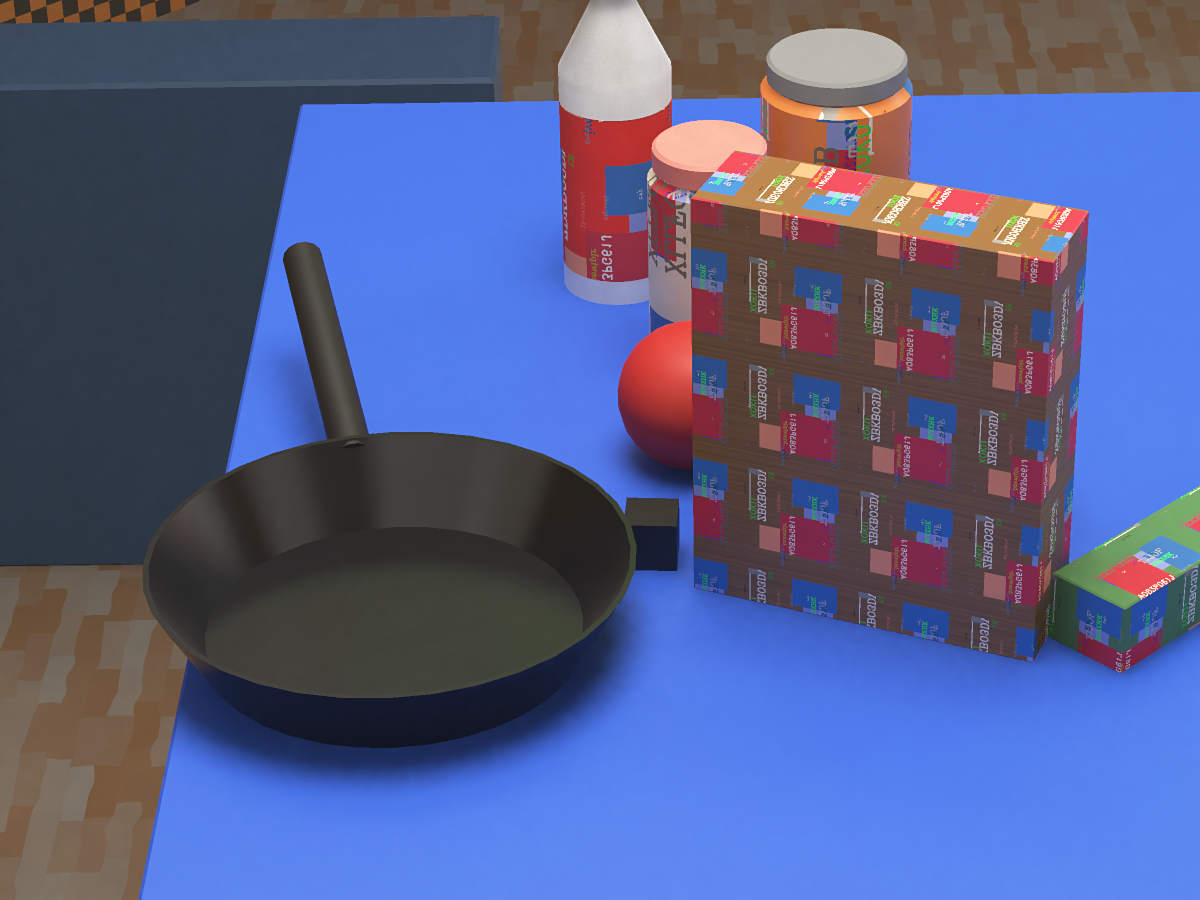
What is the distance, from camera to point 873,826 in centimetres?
154.7

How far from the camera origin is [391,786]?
1.58 m

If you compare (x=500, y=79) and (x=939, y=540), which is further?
(x=500, y=79)

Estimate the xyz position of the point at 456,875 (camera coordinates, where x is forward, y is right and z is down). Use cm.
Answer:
(152.2, -6.4, 18.9)

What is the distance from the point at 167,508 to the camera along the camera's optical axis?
3.29 meters

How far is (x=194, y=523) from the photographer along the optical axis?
1713 millimetres

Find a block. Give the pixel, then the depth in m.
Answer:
[655,532], 1.722 m

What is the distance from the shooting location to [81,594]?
3284mm

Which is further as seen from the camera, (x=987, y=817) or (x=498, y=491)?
(x=498, y=491)

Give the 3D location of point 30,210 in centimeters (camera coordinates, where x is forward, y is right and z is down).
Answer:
(312.7, -51.9, -21.8)

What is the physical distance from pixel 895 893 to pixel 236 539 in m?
0.41

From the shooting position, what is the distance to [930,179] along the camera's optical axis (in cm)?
210.8

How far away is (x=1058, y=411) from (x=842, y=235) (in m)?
0.13

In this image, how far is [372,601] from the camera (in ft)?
5.60

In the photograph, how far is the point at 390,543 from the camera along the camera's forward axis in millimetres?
1753

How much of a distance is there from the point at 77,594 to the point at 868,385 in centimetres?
178.9

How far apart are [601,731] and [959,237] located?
0.29 meters

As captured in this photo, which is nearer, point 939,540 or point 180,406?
point 939,540
